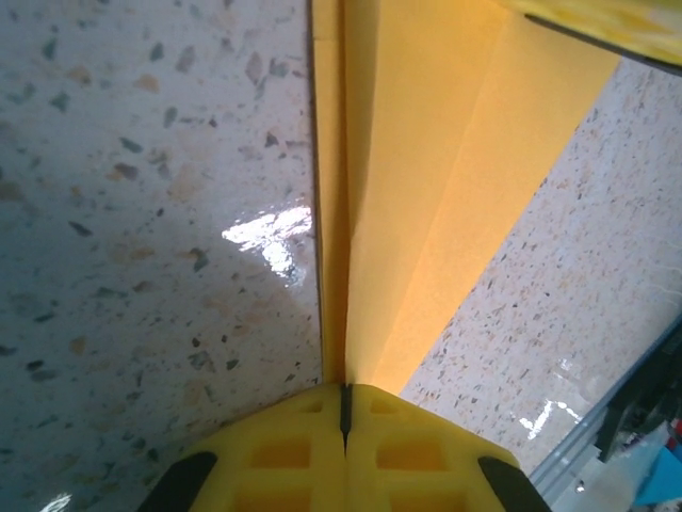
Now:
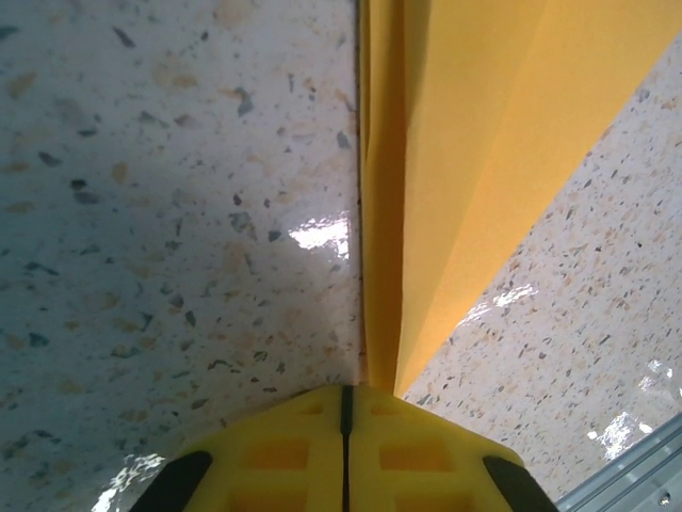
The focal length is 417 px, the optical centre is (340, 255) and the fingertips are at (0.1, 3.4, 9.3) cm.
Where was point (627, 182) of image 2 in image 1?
[534, 249]
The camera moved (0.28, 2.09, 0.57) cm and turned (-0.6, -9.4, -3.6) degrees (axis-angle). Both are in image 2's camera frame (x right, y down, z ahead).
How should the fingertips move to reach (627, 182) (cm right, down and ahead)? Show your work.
Match in image 1: (534, 249)
Lens distortion: small
Without the rotation = (534, 249) rotated by (0.6, 9.4, 3.6) degrees = (625, 260)
Shift in y = 260 − 182 = 78 px
Pixels from centre = 260 − 255 = 5 px
Depth = (focal length × move down − pixels from centre × move ahead) ÷ shift = (417 × 2.09 − 5 × 0.57) ÷ 78 = (871.53 − 2.85) ÷ 78 = 868.68 ÷ 78 = 11.1 cm
Right of the camera = (x − centre x) × depth ÷ focal length = (627 − 340) × 11.1 ÷ 417 = 7.6 cm
Down from the camera = (y − centre y) × depth ÷ focal length = (182 − 255) × 11.1 ÷ 417 = -1.9 cm
From the fingertips = (right, down, depth) − fingertips = (7.6, -1.9, 11.1) − (0.1, 3.4, 9.3) = (7.5, -5.3, 1.8) cm
Would the fingertips close on that exact spot? no
